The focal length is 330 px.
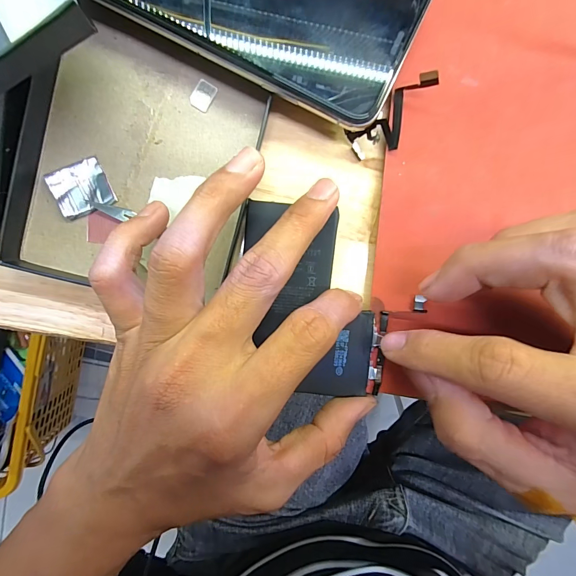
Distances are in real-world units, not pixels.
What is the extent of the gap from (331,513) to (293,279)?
260 mm

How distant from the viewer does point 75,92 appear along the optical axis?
15.0cm

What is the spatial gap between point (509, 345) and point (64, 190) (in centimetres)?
19.2

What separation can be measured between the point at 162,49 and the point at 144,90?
20mm

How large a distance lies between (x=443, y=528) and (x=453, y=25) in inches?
16.03

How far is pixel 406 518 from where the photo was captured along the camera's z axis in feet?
1.010

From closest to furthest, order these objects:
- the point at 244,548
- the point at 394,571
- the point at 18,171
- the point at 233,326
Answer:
the point at 233,326 < the point at 18,171 < the point at 394,571 < the point at 244,548

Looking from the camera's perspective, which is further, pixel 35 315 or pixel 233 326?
pixel 35 315

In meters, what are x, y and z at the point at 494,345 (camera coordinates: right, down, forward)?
(0.069, 0.019, 0.111)

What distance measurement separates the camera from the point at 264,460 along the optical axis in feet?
0.458

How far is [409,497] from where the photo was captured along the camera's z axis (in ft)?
1.076

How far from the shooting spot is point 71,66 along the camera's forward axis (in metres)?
0.149

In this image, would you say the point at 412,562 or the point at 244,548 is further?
the point at 244,548

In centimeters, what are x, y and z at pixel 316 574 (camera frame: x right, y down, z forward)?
(2.2, 22.6, 26.1)

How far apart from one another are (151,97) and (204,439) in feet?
0.488

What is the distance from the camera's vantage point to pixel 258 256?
12.5 centimetres

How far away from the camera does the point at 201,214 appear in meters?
0.114

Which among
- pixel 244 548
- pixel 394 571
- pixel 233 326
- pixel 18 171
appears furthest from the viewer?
pixel 244 548

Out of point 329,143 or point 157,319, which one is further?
point 329,143

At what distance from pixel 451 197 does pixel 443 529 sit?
0.338 meters

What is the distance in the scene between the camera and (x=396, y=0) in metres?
0.131

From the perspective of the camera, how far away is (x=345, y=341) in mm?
161

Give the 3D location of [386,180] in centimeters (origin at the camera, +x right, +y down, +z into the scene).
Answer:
(4.7, -5.1, 15.7)
